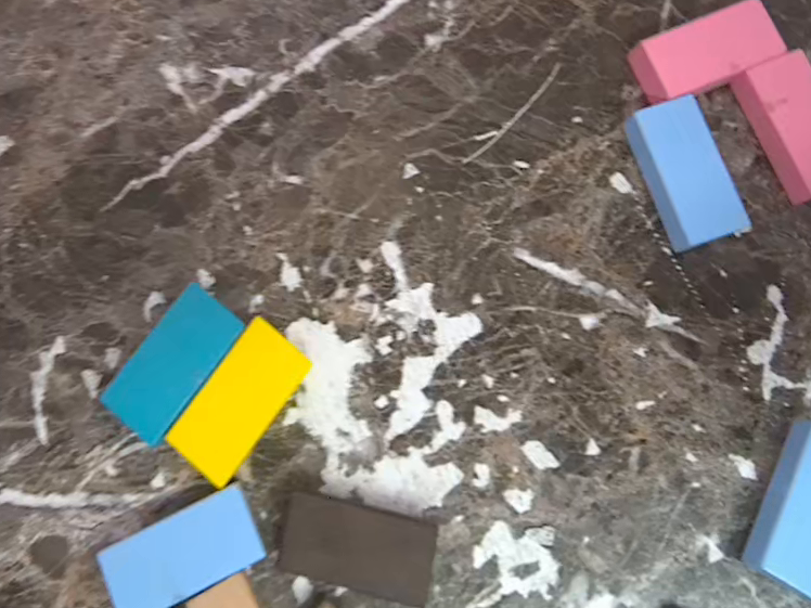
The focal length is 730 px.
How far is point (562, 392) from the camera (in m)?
0.312
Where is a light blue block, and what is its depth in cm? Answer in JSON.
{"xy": [179, 556], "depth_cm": 28.4}
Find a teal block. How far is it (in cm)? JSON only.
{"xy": [171, 363], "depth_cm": 30.2}
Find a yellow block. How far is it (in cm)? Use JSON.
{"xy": [240, 401], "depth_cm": 29.8}
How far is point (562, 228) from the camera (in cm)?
32.9
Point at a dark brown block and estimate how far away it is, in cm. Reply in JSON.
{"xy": [360, 548], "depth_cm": 28.4}
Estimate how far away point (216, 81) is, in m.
0.347
